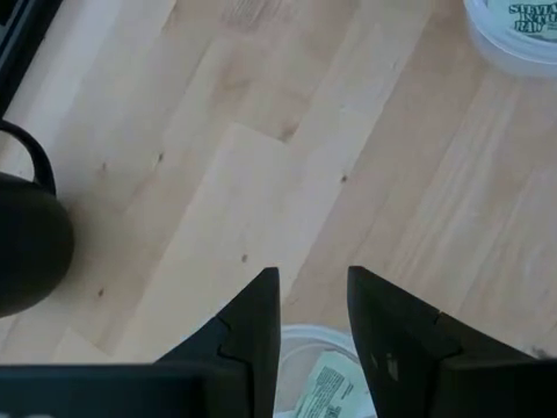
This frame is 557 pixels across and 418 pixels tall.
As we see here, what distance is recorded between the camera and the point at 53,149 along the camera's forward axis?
1.019ft

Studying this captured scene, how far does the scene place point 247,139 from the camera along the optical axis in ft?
0.871

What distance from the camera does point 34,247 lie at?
244mm

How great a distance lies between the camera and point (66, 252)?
0.273 meters

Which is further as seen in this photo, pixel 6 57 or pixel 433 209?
pixel 6 57

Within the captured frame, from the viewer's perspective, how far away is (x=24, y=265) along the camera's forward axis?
0.238 m

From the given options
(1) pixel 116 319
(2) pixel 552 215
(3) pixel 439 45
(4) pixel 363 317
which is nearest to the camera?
(4) pixel 363 317

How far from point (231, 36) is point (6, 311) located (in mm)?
246

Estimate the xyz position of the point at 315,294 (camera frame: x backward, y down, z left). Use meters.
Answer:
(-0.238, 0.054, -0.023)

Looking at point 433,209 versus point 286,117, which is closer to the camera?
point 433,209

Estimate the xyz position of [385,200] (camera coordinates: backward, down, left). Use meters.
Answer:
(-0.235, -0.005, -0.067)

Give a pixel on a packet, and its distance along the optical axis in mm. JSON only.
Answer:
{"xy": [322, 393], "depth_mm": 223}

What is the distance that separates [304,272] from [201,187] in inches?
3.76

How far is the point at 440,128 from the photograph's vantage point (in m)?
0.233

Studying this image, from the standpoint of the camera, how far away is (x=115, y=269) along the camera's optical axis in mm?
278

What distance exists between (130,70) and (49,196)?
0.386 feet

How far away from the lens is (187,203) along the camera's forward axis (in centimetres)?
27.1

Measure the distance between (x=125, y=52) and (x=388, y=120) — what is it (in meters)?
0.217
